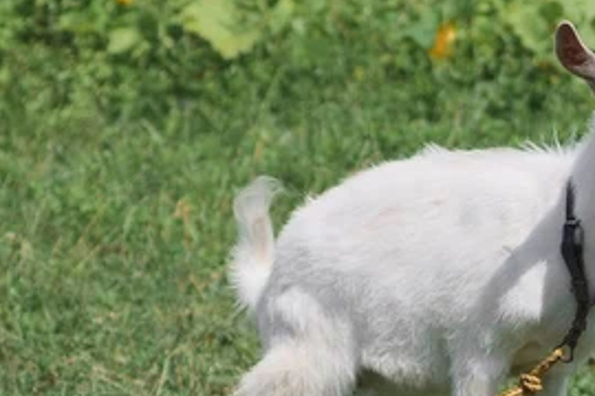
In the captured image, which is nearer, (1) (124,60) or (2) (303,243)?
(2) (303,243)

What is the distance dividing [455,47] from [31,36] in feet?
7.34

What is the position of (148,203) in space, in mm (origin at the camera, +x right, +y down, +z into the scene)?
(-616, 23, 17951)

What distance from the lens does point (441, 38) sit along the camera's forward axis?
20011 millimetres

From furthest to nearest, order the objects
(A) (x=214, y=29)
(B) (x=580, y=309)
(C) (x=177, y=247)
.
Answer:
(A) (x=214, y=29), (C) (x=177, y=247), (B) (x=580, y=309)

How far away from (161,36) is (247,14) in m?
0.44

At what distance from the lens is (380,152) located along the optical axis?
18.7 meters

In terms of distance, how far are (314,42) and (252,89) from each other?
1.35ft

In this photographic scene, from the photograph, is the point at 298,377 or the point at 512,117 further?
the point at 512,117

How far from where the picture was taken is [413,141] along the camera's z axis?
1875 centimetres

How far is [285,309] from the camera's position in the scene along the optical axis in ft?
40.2

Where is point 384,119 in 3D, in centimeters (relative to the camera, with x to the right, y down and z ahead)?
(39, -35, 1937)

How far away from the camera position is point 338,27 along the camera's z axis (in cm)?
2059

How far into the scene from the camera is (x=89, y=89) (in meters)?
20.3

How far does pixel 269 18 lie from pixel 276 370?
27.8 feet

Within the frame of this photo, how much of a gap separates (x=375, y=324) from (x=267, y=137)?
734 cm

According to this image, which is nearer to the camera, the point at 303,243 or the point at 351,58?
the point at 303,243

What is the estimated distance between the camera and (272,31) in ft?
66.9

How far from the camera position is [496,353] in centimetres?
1152

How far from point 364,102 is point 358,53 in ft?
1.79

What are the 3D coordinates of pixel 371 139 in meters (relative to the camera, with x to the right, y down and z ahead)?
(0.32, -0.25, 18.87)

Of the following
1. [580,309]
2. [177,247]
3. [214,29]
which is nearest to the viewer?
[580,309]

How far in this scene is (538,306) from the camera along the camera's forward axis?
11.3 meters
